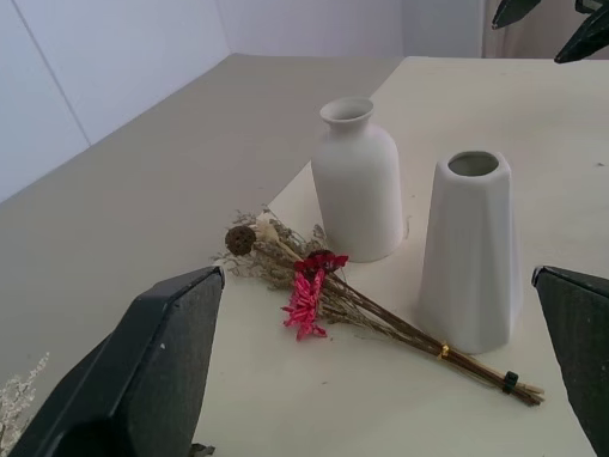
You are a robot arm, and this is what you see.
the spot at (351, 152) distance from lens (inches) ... 15
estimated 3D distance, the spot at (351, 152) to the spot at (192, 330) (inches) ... 12
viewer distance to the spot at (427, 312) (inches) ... 13
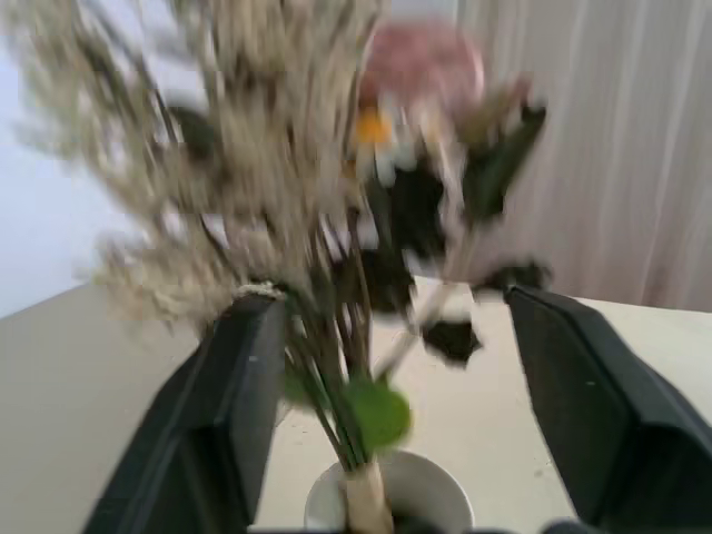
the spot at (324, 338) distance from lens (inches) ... 5
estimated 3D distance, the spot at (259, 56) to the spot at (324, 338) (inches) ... 3
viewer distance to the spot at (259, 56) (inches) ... 4
